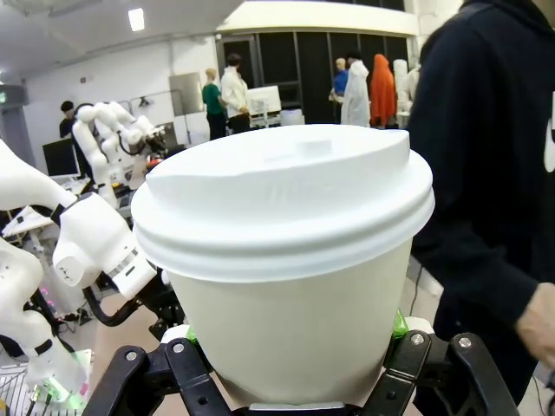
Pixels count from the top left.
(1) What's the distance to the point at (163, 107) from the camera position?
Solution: About 18.7 ft.
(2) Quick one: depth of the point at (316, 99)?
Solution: About 21.3 ft.
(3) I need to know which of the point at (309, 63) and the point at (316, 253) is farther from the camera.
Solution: The point at (309, 63).
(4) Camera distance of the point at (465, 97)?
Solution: About 1.1 ft.
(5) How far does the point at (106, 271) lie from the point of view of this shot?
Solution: About 1.5 ft.
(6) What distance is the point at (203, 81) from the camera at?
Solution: About 18.9 ft.
